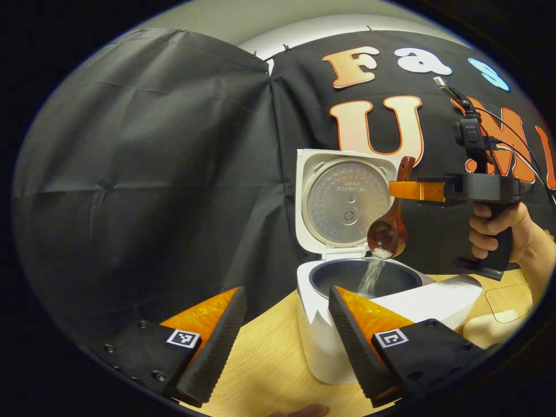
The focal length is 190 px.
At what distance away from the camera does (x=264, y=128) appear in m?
0.770

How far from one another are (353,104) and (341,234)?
54.1 centimetres

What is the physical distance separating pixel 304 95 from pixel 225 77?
0.399 metres

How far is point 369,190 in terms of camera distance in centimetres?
36.4

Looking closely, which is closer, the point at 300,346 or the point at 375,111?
the point at 300,346

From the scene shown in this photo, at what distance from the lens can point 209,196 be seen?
1.928 feet

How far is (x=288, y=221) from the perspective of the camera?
30.10 inches

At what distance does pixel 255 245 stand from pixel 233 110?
0.625 metres

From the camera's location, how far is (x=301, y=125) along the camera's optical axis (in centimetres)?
77.8

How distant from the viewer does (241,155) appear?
0.681 m

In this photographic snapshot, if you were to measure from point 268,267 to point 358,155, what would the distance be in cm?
56.4

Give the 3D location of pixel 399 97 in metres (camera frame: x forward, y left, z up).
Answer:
(0.407, -0.396, 0.426)

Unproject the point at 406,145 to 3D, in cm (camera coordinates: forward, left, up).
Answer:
(43.5, -38.7, 22.1)

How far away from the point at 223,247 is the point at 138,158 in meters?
0.431

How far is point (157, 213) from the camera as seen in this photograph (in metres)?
0.459

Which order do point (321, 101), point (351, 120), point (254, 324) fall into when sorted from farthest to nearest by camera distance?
point (321, 101) > point (351, 120) > point (254, 324)

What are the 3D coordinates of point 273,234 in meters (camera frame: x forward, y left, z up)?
(0.721, 0.018, -0.118)

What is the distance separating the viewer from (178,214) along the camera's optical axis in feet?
1.668

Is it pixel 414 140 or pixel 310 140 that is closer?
pixel 414 140

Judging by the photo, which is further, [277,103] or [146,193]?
[277,103]

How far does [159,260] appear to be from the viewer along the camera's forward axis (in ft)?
1.489

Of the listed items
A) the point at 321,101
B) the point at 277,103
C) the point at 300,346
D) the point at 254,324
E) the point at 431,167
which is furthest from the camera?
the point at 277,103

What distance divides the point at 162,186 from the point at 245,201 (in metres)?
0.310
